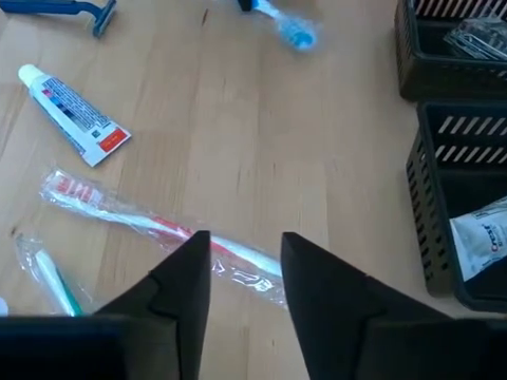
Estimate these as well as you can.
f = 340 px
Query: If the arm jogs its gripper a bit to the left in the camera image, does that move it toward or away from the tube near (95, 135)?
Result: Toward
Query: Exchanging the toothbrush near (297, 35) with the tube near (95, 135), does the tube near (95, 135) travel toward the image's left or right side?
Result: Right
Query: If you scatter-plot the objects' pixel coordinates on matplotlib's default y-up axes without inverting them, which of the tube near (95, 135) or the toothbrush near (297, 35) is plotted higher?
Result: The tube
